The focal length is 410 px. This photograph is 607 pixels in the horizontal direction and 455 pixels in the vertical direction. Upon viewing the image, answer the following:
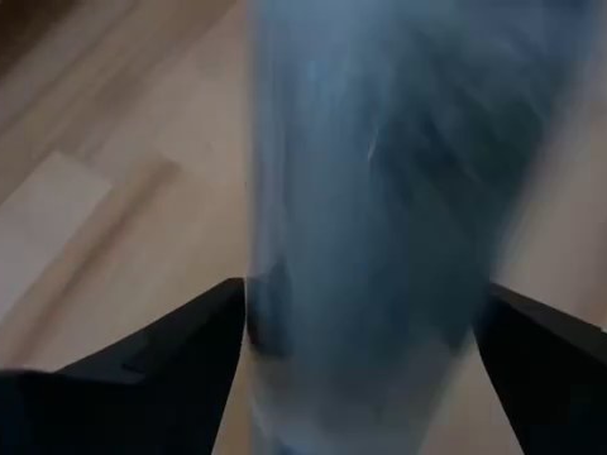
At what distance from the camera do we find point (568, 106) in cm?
22.2

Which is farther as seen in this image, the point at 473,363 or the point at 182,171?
the point at 182,171

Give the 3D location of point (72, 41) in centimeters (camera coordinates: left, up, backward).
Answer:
(13.8, 11.2, -25.3)

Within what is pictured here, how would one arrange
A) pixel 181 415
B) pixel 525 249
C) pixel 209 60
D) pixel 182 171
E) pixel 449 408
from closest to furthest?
pixel 181 415, pixel 449 408, pixel 525 249, pixel 182 171, pixel 209 60

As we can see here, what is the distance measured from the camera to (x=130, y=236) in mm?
207

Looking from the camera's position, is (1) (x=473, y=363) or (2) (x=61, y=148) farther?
(2) (x=61, y=148)

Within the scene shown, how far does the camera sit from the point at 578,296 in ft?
0.609

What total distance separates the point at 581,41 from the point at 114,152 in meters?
0.278

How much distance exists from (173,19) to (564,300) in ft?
0.884

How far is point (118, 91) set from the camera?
23.9 centimetres

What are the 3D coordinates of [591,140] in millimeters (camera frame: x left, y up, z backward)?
(-158, 48, -214)

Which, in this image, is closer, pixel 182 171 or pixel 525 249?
pixel 525 249

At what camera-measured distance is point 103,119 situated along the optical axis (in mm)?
233

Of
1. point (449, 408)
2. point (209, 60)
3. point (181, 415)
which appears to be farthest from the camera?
point (209, 60)

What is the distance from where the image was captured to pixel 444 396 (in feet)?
0.570

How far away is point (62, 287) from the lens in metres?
0.200

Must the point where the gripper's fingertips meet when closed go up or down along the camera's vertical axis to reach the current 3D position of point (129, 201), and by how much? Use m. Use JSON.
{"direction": "up", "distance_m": 0.033}

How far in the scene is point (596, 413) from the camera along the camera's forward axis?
6.4 cm

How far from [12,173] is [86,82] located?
65 millimetres

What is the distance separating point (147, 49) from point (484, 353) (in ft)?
0.804

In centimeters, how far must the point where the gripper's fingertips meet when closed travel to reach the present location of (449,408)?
9.8

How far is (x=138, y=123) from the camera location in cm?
23.1

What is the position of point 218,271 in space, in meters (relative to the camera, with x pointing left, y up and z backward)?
(0.041, -0.021, -0.199)

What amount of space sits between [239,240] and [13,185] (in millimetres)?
124

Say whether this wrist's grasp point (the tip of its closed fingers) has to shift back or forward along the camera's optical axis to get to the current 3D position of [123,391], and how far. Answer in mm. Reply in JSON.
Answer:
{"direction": "back", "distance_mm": 57}

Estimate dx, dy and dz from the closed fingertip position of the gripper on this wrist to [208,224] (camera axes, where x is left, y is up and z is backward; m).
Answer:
(0.065, 0.022, -0.099)

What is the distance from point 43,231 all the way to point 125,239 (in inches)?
1.65
